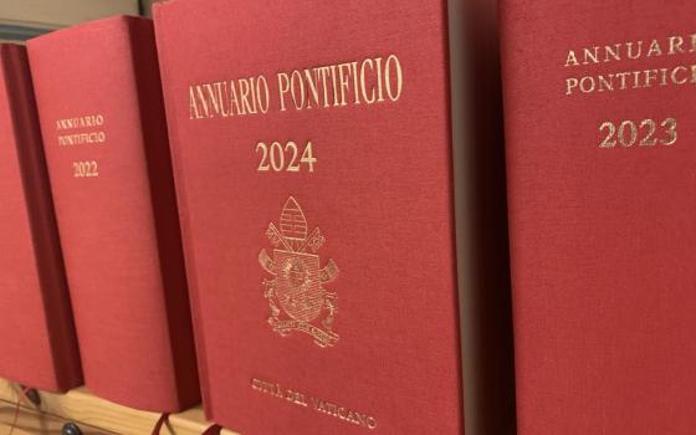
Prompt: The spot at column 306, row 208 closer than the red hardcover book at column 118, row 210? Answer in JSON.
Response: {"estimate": true}

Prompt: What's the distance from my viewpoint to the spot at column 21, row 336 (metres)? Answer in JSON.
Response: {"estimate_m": 0.397}

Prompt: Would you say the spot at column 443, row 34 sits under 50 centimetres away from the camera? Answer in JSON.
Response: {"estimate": true}

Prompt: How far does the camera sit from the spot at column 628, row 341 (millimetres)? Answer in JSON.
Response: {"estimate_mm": 251}

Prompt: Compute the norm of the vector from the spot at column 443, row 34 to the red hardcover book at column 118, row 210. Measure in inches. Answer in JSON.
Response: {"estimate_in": 6.6}

